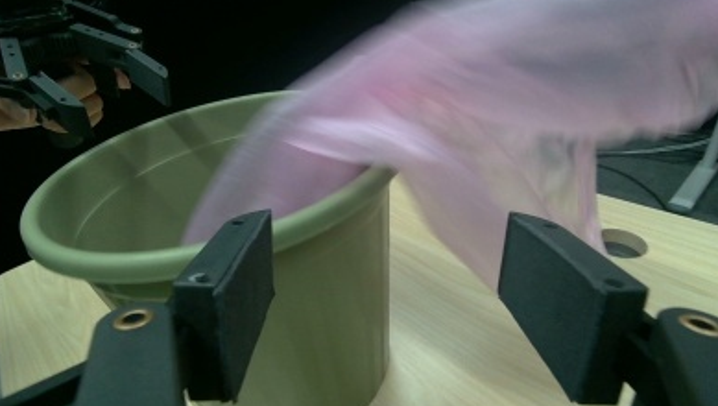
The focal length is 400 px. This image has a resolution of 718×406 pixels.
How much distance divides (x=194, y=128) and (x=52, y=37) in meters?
0.109

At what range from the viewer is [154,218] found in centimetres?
30.1

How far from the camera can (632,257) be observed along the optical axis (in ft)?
1.338

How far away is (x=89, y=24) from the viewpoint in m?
0.290

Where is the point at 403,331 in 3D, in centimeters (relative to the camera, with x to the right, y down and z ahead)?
(3.9, 11.5, 35.9)

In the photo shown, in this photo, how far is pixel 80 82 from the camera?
301mm

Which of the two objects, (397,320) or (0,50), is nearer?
(0,50)

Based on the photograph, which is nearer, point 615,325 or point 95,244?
point 615,325

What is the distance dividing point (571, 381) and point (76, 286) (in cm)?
54.6

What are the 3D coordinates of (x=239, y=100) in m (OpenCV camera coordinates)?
(-0.099, -0.084, 0.328)

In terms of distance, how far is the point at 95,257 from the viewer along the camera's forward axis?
0.159 m

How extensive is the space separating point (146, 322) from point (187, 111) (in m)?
0.291

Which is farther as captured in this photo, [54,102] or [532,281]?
[54,102]

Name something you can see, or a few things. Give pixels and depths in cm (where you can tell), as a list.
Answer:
- bin (327,264): 20.0 cm
- blurred bag (528,106)

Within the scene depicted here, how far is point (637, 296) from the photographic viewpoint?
0.066 metres

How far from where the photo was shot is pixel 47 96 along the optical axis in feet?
0.745

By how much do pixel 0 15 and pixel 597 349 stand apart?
367 mm

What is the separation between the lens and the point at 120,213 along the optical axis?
0.909 ft
